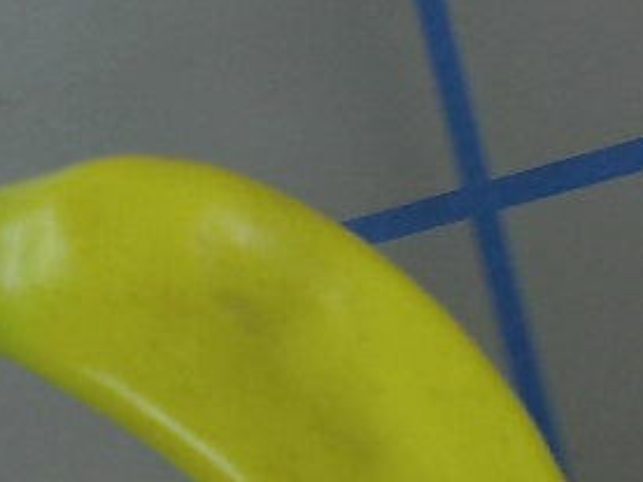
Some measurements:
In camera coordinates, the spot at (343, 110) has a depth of 14.2 inches.
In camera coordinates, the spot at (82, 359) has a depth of 5.6 inches.
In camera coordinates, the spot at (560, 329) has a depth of 12.7 inches.
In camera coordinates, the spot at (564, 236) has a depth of 12.8 inches.
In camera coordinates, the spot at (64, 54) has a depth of 16.2 inches.
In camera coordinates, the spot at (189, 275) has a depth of 5.3 inches.
